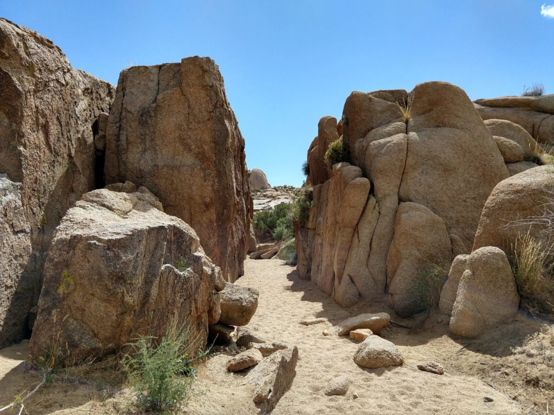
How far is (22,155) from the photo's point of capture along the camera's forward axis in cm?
510

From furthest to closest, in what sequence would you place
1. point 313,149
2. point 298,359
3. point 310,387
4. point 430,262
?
point 313,149
point 430,262
point 298,359
point 310,387

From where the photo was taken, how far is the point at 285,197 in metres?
29.6

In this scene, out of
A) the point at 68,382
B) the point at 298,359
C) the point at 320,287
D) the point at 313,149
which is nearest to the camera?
the point at 68,382

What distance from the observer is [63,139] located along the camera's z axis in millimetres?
6215

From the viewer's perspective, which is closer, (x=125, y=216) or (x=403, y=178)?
(x=125, y=216)

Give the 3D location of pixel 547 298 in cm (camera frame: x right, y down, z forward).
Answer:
(341, 115, 507)

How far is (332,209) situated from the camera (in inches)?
385

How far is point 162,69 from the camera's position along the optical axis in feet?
27.3

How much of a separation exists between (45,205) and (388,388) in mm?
4970

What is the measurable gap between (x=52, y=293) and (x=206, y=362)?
1949mm

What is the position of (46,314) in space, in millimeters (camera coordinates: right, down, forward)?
(-2228, 1032, 3889)

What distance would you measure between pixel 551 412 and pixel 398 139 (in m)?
5.72

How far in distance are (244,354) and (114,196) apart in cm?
276

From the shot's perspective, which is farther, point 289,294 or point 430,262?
point 289,294

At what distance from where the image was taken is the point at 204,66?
815cm

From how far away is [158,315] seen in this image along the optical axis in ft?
14.3

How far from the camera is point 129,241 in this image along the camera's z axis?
13.6 ft

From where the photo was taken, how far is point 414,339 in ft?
19.8

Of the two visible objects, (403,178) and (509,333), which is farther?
(403,178)

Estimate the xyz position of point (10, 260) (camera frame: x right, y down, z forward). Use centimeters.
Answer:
(-309, 62, 467)

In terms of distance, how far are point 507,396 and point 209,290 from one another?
351 centimetres

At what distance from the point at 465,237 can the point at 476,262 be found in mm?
2211
